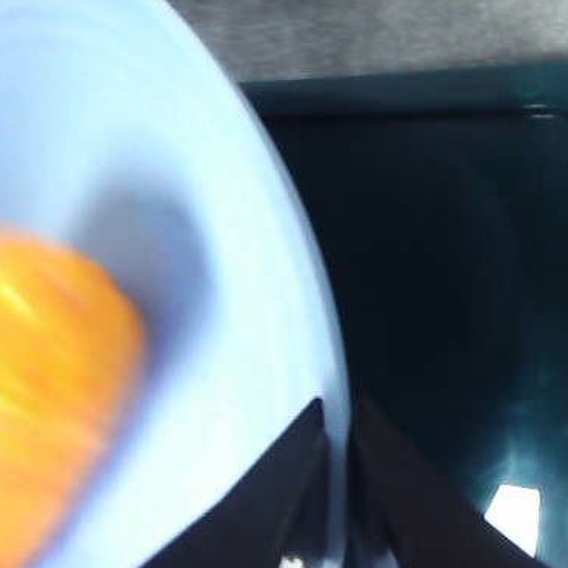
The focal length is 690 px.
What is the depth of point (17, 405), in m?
0.139
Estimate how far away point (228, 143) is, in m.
0.139
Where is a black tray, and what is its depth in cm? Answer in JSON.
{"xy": [494, 207], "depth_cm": 16.0}
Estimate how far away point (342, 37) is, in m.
0.183
